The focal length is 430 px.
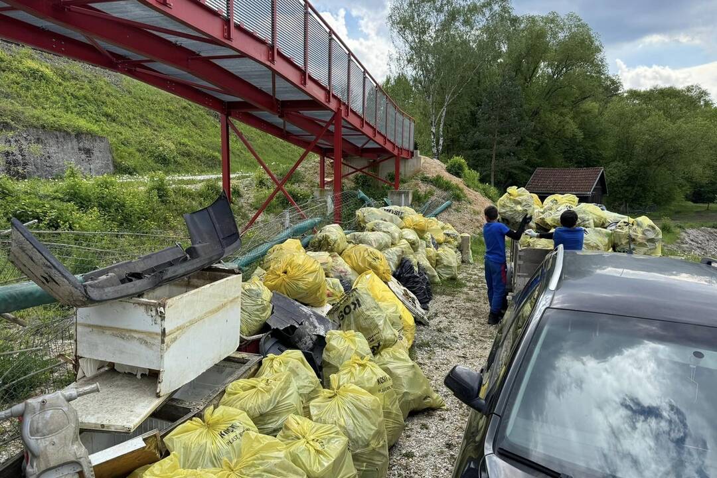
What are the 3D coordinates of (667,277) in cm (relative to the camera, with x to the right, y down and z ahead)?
(173, 22, 241)

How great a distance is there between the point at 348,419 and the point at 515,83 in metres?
31.3

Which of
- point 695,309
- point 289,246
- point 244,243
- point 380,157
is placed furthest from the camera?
point 380,157

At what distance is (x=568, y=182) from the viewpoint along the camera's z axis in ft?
103

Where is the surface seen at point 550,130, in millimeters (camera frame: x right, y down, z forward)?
(15888, -8973, 35594)

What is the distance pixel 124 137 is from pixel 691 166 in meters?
43.8

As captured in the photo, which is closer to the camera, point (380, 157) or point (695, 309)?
point (695, 309)

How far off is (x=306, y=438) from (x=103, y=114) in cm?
2486

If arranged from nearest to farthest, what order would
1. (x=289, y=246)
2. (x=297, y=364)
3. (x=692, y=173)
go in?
(x=297, y=364), (x=289, y=246), (x=692, y=173)

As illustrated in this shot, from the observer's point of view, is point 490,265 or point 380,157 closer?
point 490,265

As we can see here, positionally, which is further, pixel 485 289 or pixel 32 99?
pixel 32 99

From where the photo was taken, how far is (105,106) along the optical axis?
22906 mm

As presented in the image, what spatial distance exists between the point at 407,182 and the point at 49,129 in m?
13.7

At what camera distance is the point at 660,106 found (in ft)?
144

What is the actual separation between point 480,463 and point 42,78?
2518cm

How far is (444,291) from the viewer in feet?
25.5

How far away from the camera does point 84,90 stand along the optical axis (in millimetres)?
22375

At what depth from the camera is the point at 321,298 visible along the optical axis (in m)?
4.65

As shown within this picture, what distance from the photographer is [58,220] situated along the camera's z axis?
324 inches

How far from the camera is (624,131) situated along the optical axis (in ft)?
127

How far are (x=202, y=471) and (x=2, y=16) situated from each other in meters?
5.80

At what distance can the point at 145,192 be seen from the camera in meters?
11.5

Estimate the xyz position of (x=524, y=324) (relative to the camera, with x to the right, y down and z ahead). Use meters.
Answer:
(0.85, 0.44, 2.21)
